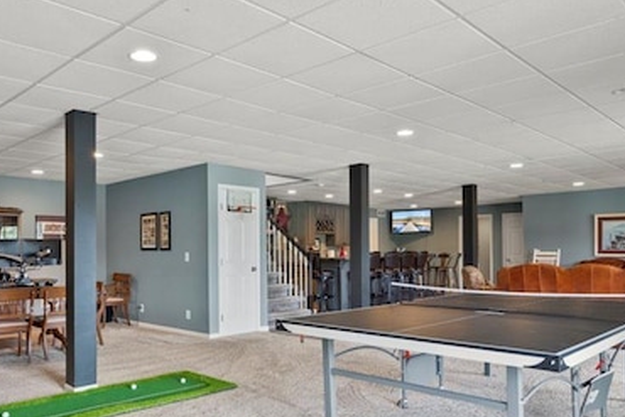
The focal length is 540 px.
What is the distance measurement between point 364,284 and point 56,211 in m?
5.27

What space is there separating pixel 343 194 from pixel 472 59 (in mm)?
8653

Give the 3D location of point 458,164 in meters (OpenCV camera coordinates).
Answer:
(2.10, -0.61, 8.32)

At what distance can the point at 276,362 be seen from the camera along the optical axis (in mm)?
5694

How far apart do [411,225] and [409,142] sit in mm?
9595

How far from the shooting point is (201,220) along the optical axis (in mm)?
7514

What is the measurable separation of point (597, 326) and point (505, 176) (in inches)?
268

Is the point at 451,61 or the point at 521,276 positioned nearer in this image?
the point at 451,61

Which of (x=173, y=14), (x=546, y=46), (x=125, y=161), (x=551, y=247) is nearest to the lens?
(x=173, y=14)

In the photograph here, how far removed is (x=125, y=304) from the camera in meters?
8.62

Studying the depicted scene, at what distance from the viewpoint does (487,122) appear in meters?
5.78

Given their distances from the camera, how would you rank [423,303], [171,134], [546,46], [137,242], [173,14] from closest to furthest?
[173,14] < [546,46] < [423,303] < [171,134] < [137,242]

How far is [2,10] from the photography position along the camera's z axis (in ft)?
9.25

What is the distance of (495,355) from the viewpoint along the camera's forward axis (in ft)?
8.16

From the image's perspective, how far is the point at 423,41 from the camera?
359 centimetres

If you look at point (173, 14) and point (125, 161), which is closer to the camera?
point (173, 14)

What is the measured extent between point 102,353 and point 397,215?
11444mm

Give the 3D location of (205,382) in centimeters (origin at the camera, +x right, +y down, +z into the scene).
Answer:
(-99, 160, 472)

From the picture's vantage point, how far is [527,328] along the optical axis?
314 cm

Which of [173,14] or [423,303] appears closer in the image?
[173,14]

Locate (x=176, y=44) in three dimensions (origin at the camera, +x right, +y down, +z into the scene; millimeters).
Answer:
(-867, -1024, 3412)

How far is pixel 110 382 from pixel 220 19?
334 cm

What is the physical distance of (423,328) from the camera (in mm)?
3111
